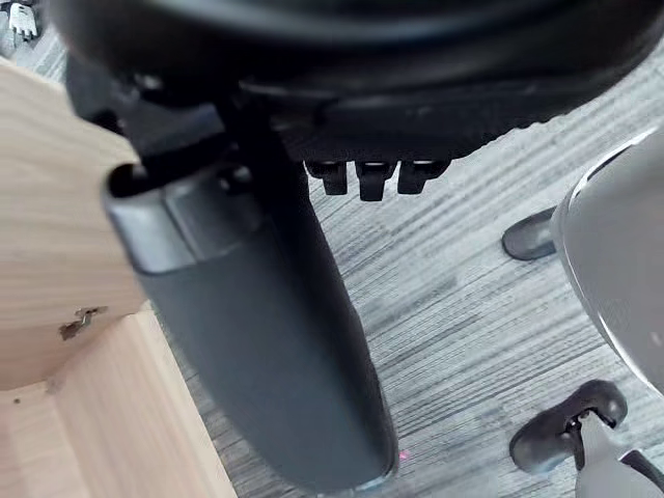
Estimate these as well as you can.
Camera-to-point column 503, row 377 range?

Approx. 50.8 cm.

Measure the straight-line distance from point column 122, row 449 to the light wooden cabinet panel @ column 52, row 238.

Approx. 46.2 cm.

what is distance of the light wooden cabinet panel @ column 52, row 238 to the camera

Approx. 39.4 cm.

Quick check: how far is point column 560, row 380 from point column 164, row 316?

Approx. 59.5 cm.

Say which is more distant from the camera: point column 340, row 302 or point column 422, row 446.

Point column 422, row 446.

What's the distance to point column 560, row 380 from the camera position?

Approx. 47.9 cm.

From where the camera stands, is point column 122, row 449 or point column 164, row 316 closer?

Point column 164, row 316.

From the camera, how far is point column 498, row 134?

Approx. 6.3 cm.

